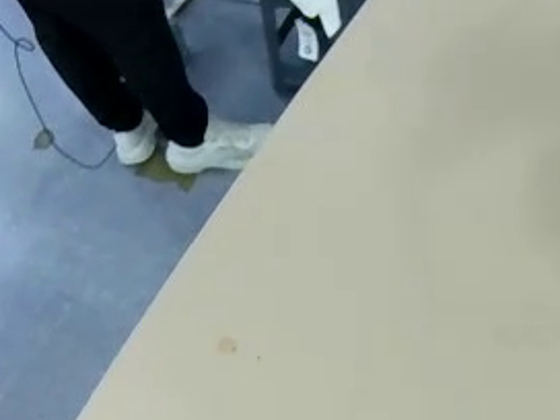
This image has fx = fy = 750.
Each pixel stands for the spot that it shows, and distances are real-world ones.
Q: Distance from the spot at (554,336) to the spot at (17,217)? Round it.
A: Roughly 1.8 metres
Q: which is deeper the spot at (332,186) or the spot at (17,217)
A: The spot at (17,217)
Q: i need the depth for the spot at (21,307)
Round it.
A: Roughly 1.9 metres
